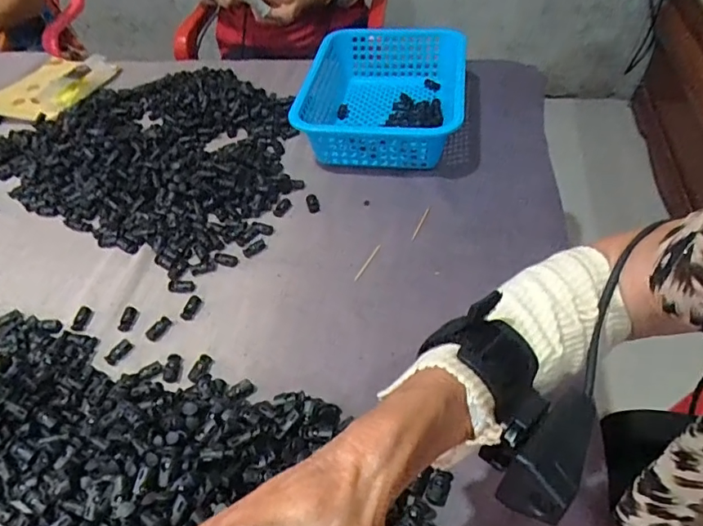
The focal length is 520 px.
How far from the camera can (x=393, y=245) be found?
0.595 m

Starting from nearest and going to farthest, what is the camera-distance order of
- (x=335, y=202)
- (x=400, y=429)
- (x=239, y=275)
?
(x=400, y=429), (x=239, y=275), (x=335, y=202)

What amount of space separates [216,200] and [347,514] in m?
0.528

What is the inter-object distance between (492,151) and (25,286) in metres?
0.613

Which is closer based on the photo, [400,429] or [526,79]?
[400,429]

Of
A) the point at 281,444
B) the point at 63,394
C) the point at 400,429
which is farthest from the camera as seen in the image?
the point at 63,394

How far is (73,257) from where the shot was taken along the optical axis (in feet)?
2.058

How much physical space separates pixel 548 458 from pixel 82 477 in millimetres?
354

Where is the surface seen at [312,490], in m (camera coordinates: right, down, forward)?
(-0.014, 0.083, 0.187)

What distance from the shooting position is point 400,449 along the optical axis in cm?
20.4

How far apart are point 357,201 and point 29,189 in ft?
1.515

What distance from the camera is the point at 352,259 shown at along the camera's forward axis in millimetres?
588

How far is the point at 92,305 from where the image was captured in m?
0.564

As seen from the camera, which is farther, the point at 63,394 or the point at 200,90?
the point at 200,90

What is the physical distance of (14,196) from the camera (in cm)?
71.7

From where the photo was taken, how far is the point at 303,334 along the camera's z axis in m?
0.520

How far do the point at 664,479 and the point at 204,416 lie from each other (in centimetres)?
33.3

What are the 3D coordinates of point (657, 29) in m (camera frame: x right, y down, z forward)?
(0.926, -0.706, 1.559)

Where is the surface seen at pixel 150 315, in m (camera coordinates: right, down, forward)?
(-0.213, 0.056, 0.548)

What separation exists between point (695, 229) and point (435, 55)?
2.103 ft

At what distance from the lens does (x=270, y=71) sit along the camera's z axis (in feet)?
3.028

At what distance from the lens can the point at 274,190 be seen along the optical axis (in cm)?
66.6
